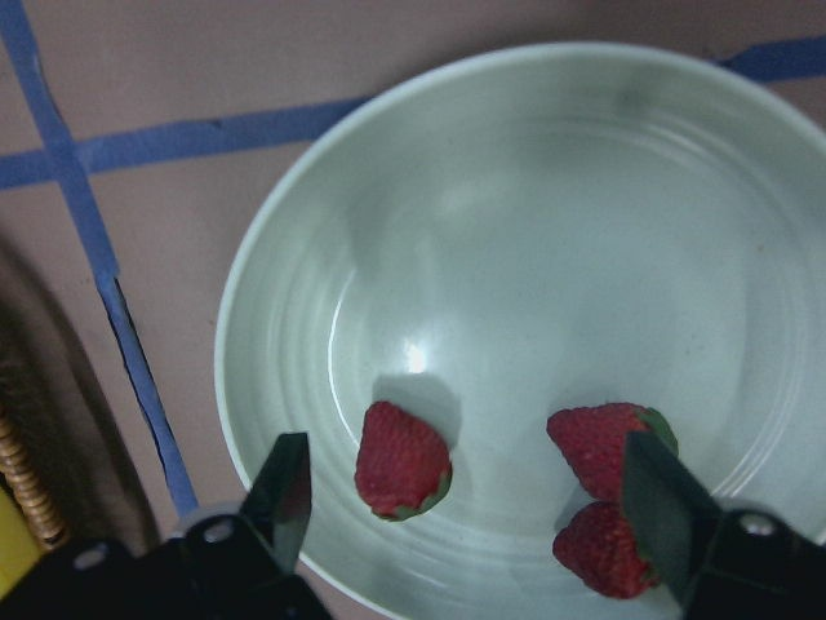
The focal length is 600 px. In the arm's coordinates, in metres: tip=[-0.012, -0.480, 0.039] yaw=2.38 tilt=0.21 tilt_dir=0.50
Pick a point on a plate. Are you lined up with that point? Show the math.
Plate: pixel (543, 229)
Where the gripper would land: (469, 377)
Offset right in the image: about 0.022 m
Offset up in the image: about 0.050 m
Image right, in the arm's axes = (cos(yaw), sin(yaw)) = (cos(2.38), sin(2.38)) = (-0.724, 0.690)
Image up, in the arm's axes = (-sin(yaw), cos(yaw)) = (-0.690, -0.724)
Move = offset right * image right + offset up * image up = 0.022 * (-0.724, 0.690) + 0.050 * (-0.690, -0.724) = (-0.050, -0.021) m
Goal = tip + move = (-0.012, -0.480) + (-0.050, -0.021) = (-0.062, -0.501) m
Length of the move = sqrt((-0.050)^2 + (-0.021)^2) = 0.054 m
Lined up (within 0.02 m)? 0.054 >= 0.02, so no
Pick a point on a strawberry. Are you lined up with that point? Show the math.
Strawberry: pixel (403, 464)
Where the gripper would land: (469, 377)
Offset right in the image: about -0.020 m
Offset up in the image: about -0.022 m
Image right, in the arm's axes = (cos(yaw), sin(yaw)) = (cos(2.38), sin(2.38)) = (-0.724, 0.690)
Image up, in the arm's axes = (-sin(yaw), cos(yaw)) = (-0.690, -0.724)
Move = offset right * image right + offset up * image up = -0.020 * (-0.724, 0.690) + (-0.022) * (-0.690, -0.724) = (0.030, 0.002) m
Goal = tip + move = (-0.012, -0.480) + (0.030, 0.002) = (0.018, -0.478) m
Length of the move = sqrt(0.030^2 + 0.002^2) = 0.030 m
Lined up (within 0.02 m)? 0.030 >= 0.02, so no
